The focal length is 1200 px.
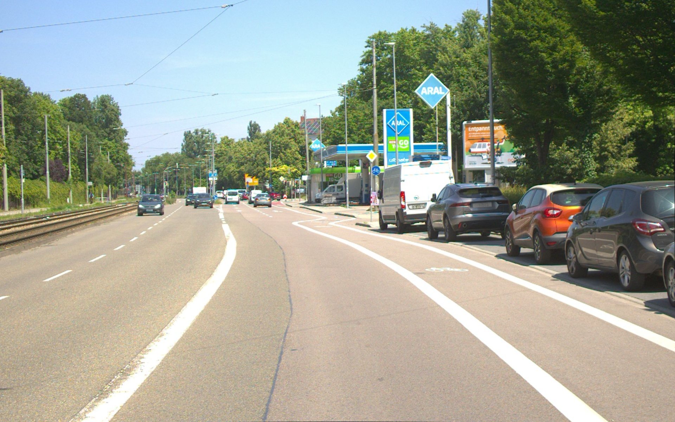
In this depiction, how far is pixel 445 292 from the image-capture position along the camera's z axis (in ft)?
59.4

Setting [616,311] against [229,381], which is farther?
[616,311]

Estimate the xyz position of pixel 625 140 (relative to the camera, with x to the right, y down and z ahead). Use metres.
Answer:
(13.40, -3.02, 55.55)

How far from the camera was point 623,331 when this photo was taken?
533 inches

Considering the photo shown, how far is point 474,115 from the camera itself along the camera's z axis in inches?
2819

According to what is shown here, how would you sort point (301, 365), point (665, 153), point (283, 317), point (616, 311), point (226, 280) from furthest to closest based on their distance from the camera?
point (665, 153)
point (226, 280)
point (616, 311)
point (283, 317)
point (301, 365)

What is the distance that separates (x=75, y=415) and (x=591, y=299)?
10980 millimetres

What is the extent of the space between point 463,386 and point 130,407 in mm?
2638

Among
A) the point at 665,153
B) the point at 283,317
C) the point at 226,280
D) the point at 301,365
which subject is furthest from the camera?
the point at 665,153

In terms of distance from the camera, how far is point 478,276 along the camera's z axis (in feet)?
70.9

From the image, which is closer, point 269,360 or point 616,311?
point 269,360

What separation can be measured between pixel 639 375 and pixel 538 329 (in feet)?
10.6

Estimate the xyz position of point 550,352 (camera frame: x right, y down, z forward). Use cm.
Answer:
(206, 139, 1155)

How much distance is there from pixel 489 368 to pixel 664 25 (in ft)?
61.6

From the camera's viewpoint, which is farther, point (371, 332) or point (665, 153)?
point (665, 153)

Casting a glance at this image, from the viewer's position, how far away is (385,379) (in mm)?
9786

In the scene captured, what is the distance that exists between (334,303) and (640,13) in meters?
14.2

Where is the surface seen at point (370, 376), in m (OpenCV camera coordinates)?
(0.29, 1.37, 9.83)

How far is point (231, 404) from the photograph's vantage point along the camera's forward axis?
8.50 metres

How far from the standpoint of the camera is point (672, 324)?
14.3 metres

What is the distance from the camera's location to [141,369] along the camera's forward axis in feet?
33.2

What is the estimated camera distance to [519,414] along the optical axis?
833cm

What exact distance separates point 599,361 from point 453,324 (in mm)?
2928
